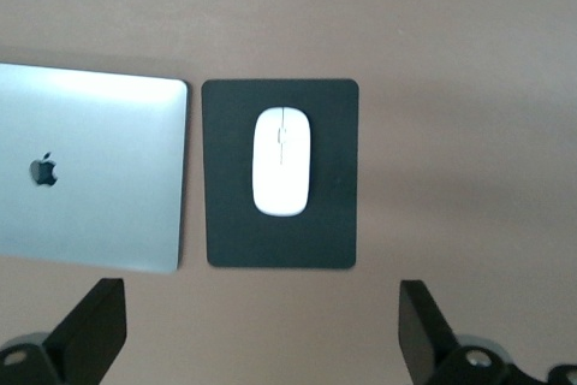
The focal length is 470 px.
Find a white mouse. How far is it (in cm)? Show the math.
Location: (283, 131)
Edges: (279, 216), (283, 108)
Apparent size = √((283 − 279)² + (216 − 108)²) = 108 px
Actual size ≈ 11.4 cm
Distance from the camera = focal length × actual size / apparent size = 470 × 11.4 / 108 = 49.6 cm
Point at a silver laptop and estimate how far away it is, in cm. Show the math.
Location: (35, 161)
Edges: (32, 256), (49, 69)
Apparent size = √((49 − 32)² + (256 − 69)²) = 188 px
Actual size ≈ 20.8 cm
Distance from the camera = focal length × actual size / apparent size = 470 × 20.8 / 188 = 52.0 cm
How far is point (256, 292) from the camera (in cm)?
51.8
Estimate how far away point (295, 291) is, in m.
0.52
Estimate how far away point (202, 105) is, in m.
0.49
